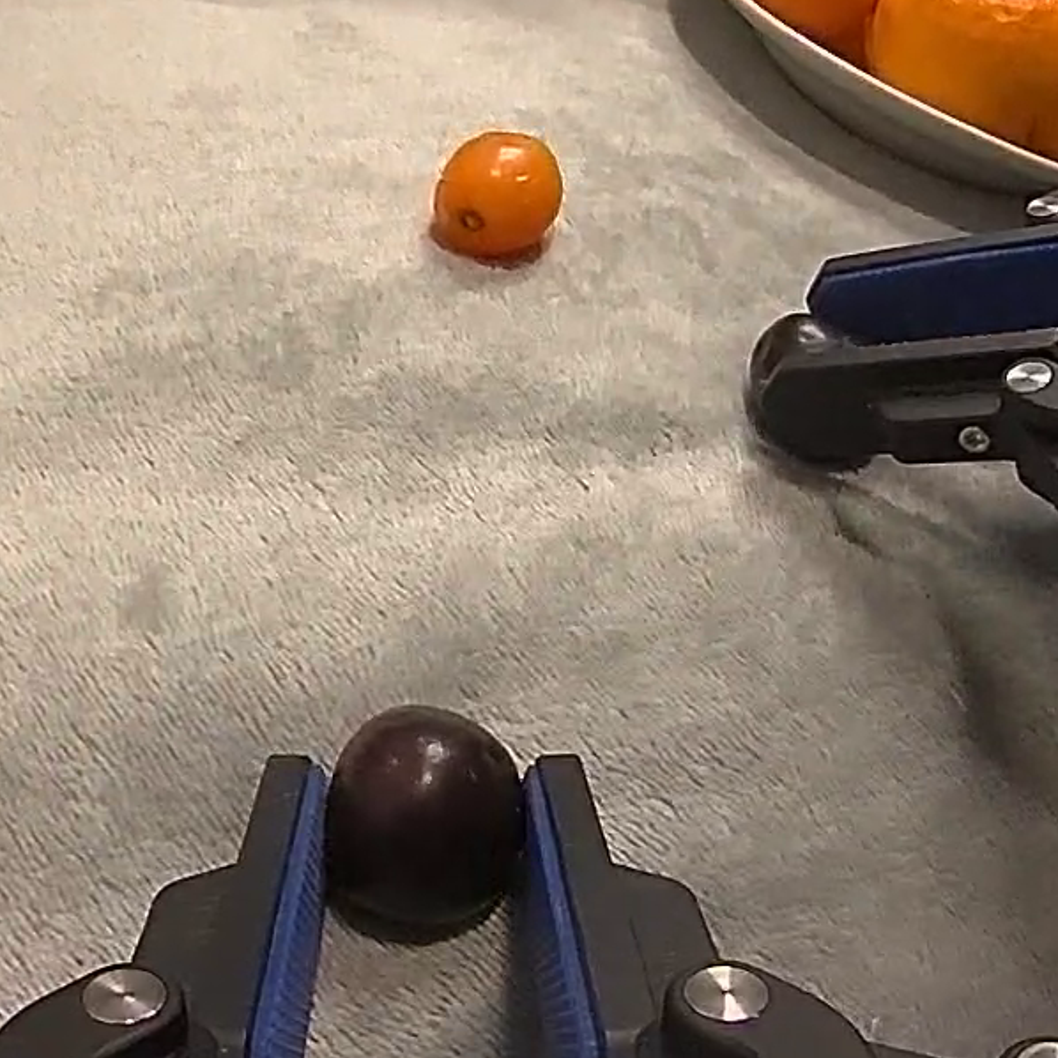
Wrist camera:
(1) If the small tangerine @ (x=496, y=197) and the dark plum were lined up directly in front of the lens without changing how far each is from it, which would stay fully visible, the small tangerine @ (x=496, y=197) or the dark plum? Format: JSON
Solution: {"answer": "the dark plum"}
(2) A curtain is raised over the photo from its bottom edge. Which of the dark plum or the small tangerine @ (x=496, y=197) gets covered first? Format: JSON
Solution: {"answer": "the dark plum"}
(3) Would the part of the floral plate @ (x=820, y=78) be in the half of this photo touching the neighbouring image if the neighbour went on the right? Format: JSON
Solution: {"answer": "yes"}
(4) Is it false that the dark plum is closer to the camera than the small tangerine @ (x=496, y=197)? Format: JSON
Solution: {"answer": "no"}
(5) Starting a slow downward pan at the top of the picture, which would a viewer see before the other: the small tangerine @ (x=496, y=197) or the dark plum? Format: JSON
Solution: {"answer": "the small tangerine"}
